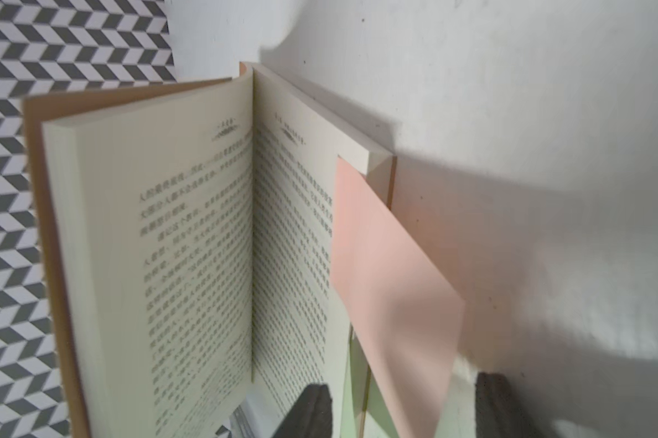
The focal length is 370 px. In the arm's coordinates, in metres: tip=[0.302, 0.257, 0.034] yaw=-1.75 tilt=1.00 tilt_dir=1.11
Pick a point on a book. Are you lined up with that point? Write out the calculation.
Book: pixel (188, 238)
Where the gripper would land if lowered vertically: (366, 388)
Offset right in the picture: about -0.097 m
Offset up in the picture: about 0.011 m
Picture right, in the arm's axes = (cos(yaw), sin(yaw)) = (cos(-1.75), sin(-1.75)) = (-0.178, -0.984)
Picture up, in the arm's axes = (-sin(yaw), cos(yaw)) = (0.984, -0.178)
Move = offset right * picture right + offset up * picture up = -0.097 * (-0.178, -0.984) + 0.011 * (0.984, -0.178) = (0.028, 0.093) m
Goal = tip + move = (0.302, 0.257) + (0.028, 0.093) = (0.330, 0.350) m
Length of the move = sqrt(0.028^2 + 0.093^2) = 0.097 m
Lined up (within 0.02 m)? 0.097 >= 0.02, so no
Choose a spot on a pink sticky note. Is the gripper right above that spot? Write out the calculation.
Pink sticky note: pixel (389, 290)
Where the gripper would land if lowered vertically: (366, 388)
Offset right in the picture: about -0.011 m (measured in the arm's xy plane; from this camera angle, the point appears right of the landing spot)
Offset up in the picture: about 0.016 m
Picture right, in the arm's axes = (cos(yaw), sin(yaw)) = (cos(-1.75), sin(-1.75)) = (-0.178, -0.984)
Picture up, in the arm's axes = (-sin(yaw), cos(yaw)) = (0.984, -0.178)
Move = offset right * picture right + offset up * picture up = -0.011 * (-0.178, -0.984) + 0.016 * (0.984, -0.178) = (0.018, 0.008) m
Goal = tip + move = (0.302, 0.257) + (0.018, 0.008) = (0.320, 0.265) m
Length of the move = sqrt(0.018^2 + 0.008^2) = 0.01970 m
Lined up (within 0.02 m)? 0.01970 < 0.02, so yes
